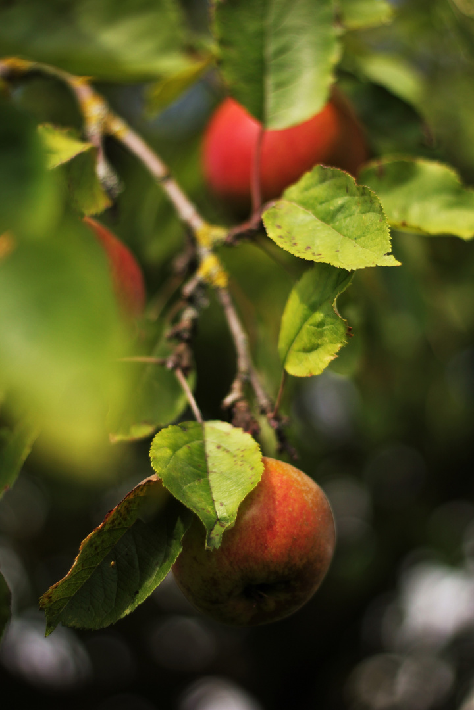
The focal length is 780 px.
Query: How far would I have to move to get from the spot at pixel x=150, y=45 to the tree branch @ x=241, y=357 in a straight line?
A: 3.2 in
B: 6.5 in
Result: B
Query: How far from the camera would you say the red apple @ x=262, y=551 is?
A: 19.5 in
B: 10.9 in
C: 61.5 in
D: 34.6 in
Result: B
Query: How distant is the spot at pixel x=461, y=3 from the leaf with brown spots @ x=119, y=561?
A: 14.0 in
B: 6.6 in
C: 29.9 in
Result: A
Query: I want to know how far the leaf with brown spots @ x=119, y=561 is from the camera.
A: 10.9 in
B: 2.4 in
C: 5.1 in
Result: A
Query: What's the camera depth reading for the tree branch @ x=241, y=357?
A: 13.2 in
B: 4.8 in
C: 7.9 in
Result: A
